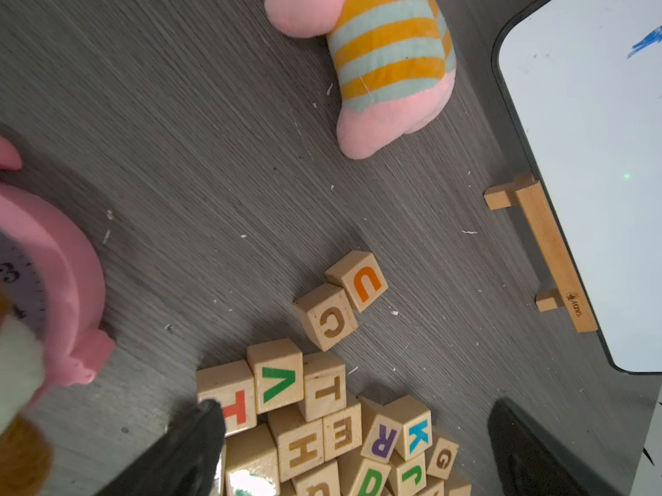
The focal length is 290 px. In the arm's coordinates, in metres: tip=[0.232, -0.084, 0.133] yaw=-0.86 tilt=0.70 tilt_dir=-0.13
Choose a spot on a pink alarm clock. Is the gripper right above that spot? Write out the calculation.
Pink alarm clock: pixel (17, 238)
Where the gripper would land: (257, 329)
Gap right in the image ≈ -0.099 m
Gap up in the image ≈ 0.056 m
Image right, in the arm's axes = (cos(yaw), sin(yaw)) = (cos(-0.86), sin(-0.86)) = (0.652, -0.758)
Image up, in the arm's axes = (-sin(yaw), cos(yaw)) = (0.758, 0.652)
Move = gap right × image right + gap up × image up = -0.099 × (0.652, -0.758) + 0.056 × (0.758, 0.652) = (-0.022, 0.112) m
Target = tip + move = (0.232, -0.084) + (-0.022, 0.112) = (0.210, 0.028) m
Length of the move = √((-0.022)² + 0.112²) = 0.114 m
Lined up (within 0.02 m)? 0.114 ≥ 0.02, so no
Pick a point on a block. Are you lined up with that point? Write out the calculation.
Block: pixel (275, 360)
Where the gripper would land: (257, 329)
Gap right in the image ≈ 0.004 m
Gap up in the image ≈ -0.011 m
Image right, in the arm's axes = (cos(yaw), sin(yaw)) = (cos(-0.86), sin(-0.86)) = (0.652, -0.758)
Image up, in the arm's axes = (-sin(yaw), cos(yaw)) = (0.758, 0.652)
Move = gap right × image right + gap up × image up = 0.004 × (0.652, -0.758) + (-0.011) × (0.758, 0.652) = (-0.006, -0.010) m
Target = tip + move = (0.232, -0.084) + (-0.006, -0.010) = (0.226, -0.094) m
Length of the move = √((-0.006)² + (-0.010)²) = 0.012 m
Lined up (within 0.02 m)? 0.012 < 0.02, so yes
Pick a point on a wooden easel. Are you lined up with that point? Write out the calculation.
Wooden easel: pixel (522, 192)
Where the gripper would land: (257, 329)
Gap right in the image ≈ 0.222 m
Gap up in the image ≈ 0.095 m
Image right, in the arm's axes = (cos(yaw), sin(yaw)) = (cos(-0.86), sin(-0.86)) = (0.652, -0.758)
Image up, in the arm's axes = (-sin(yaw), cos(yaw)) = (0.758, 0.652)
Move = gap right × image right + gap up × image up = 0.222 × (0.652, -0.758) + 0.095 × (0.758, 0.652) = (0.217, -0.106) m
Target = tip + move = (0.232, -0.084) + (0.217, -0.106) = (0.449, -0.190) m
Length of the move = √(0.217² + (-0.106)²) = 0.242 m
Lined up (within 0.02 m)? 0.242 ≥ 0.02, so no
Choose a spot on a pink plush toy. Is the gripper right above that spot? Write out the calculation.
Pink plush toy: pixel (391, 48)
Where the gripper would land: (257, 329)
Gap right in the image ≈ 0.057 m
Gap up in the image ≈ 0.154 m
Image right, in the arm's axes = (cos(yaw), sin(yaw)) = (cos(-0.86), sin(-0.86)) = (0.652, -0.758)
Image up, in the arm's axes = (-sin(yaw), cos(yaw)) = (0.758, 0.652)
Move = gap right × image right + gap up × image up = 0.057 × (0.652, -0.758) + 0.154 × (0.758, 0.652) = (0.154, 0.057) m
Target = tip + move = (0.232, -0.084) + (0.154, 0.057) = (0.386, -0.027) m
Length of the move = √(0.154² + 0.057²) = 0.164 m
Lined up (within 0.02 m)? 0.164 ≥ 0.02, so no
